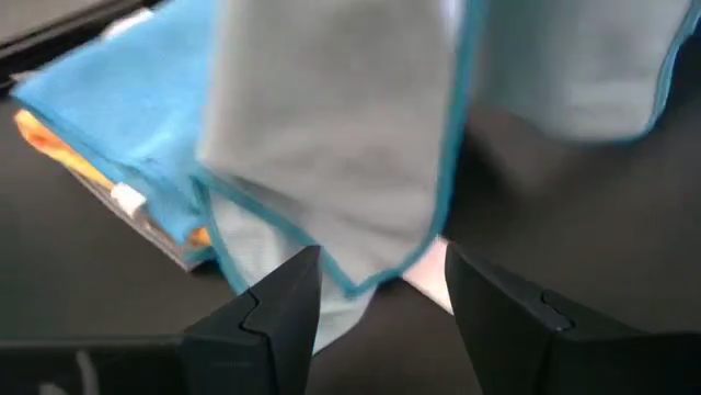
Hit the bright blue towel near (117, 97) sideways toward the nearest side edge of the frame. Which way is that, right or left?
left
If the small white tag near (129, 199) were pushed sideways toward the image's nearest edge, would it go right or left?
left
